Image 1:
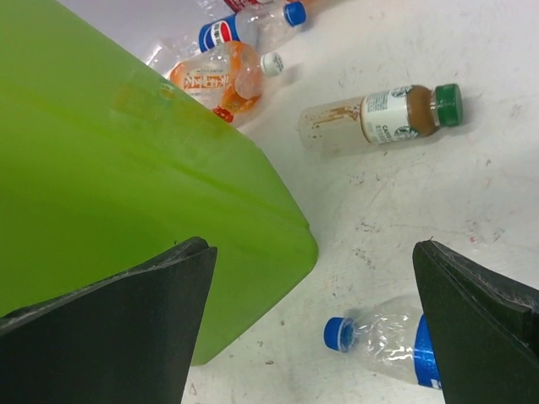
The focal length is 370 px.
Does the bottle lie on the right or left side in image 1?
right

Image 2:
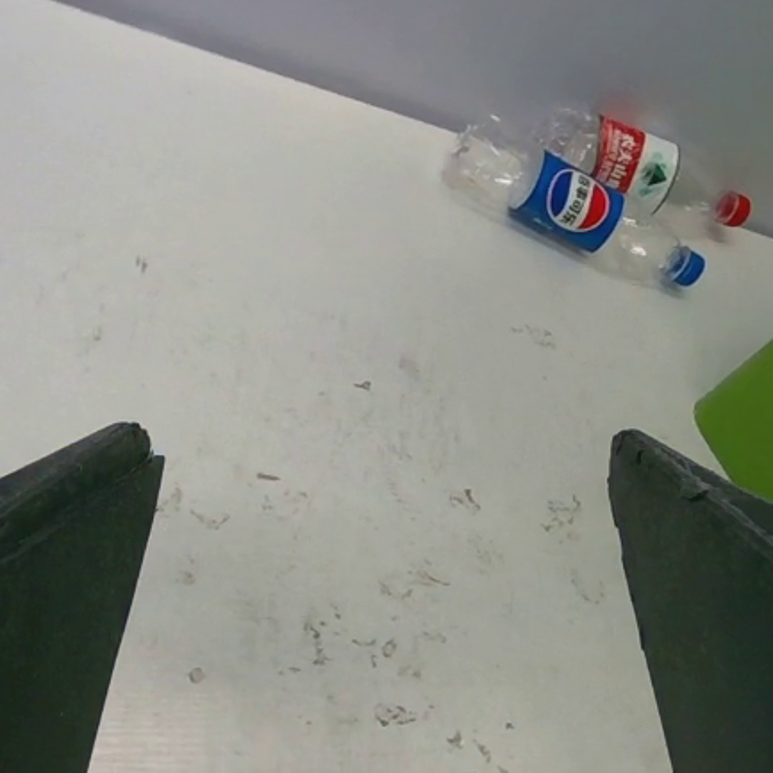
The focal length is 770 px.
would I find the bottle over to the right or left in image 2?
right

